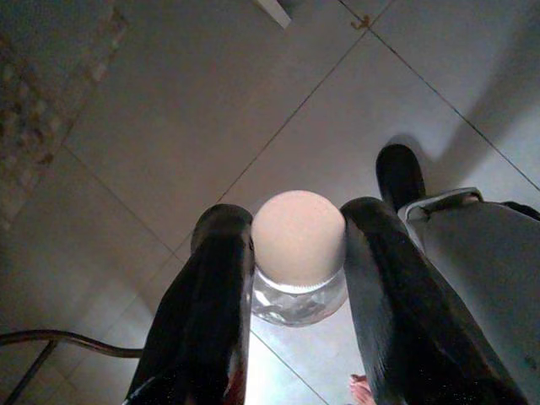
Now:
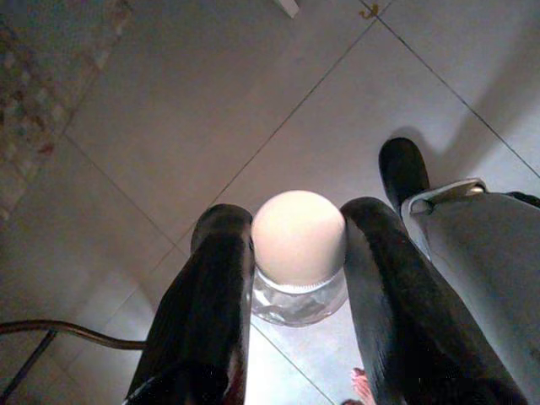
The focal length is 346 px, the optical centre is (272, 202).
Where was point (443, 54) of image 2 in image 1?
[435, 62]
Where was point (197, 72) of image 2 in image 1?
[193, 83]
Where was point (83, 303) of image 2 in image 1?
[83, 311]
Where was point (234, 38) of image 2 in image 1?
[229, 49]
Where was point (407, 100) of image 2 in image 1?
[400, 108]
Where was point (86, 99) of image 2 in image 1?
[84, 111]
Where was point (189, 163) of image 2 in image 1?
[186, 172]
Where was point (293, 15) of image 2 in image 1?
[285, 26]
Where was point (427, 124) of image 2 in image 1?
[420, 131]
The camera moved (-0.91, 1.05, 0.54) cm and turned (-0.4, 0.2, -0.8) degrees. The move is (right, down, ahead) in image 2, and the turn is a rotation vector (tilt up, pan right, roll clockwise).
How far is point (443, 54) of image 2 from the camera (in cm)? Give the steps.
Match in image 1: (435, 62)
Lens distortion: small
Without the rotation = (435, 62) rotated by (0.4, -0.2, 0.8) degrees = (436, 62)
Shift in y = 62 - 54 = 8 px, too small to triangulate
Depth ≈ 54.1 cm
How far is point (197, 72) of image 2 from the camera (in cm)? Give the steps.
Match in image 1: (193, 83)
Lens distortion: small
Without the rotation = (193, 83) rotated by (0.4, -0.2, 0.8) degrees = (193, 79)
Shift in y = 79 - 72 = 7 px, too small to triangulate
Depth ≈ 64.1 cm
